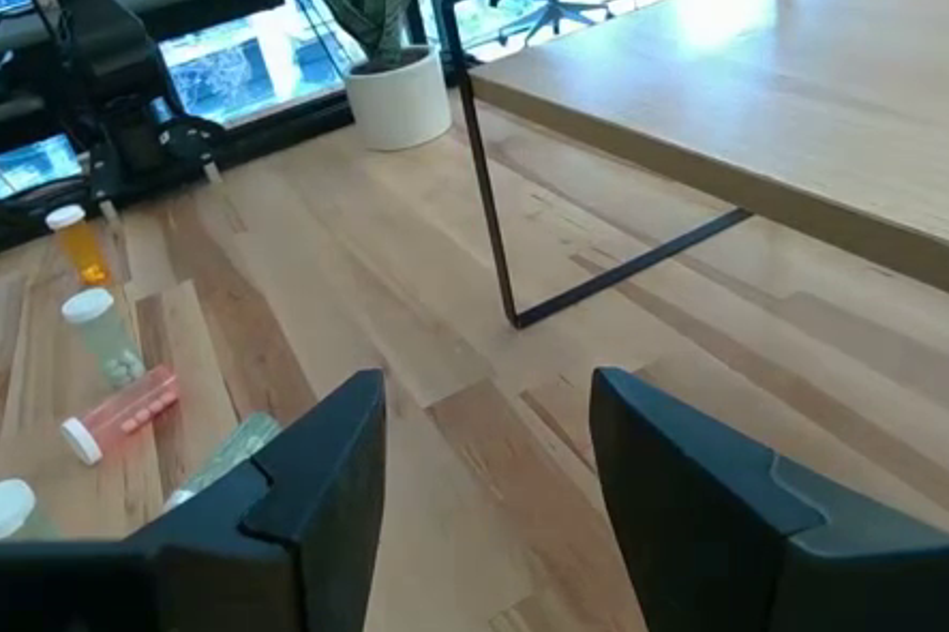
(1) Hey, is the pink bottle at <146, 397> within 40 centimeters of your fingertips right now?
[a] Yes
[b] No
Solution: [a] Yes
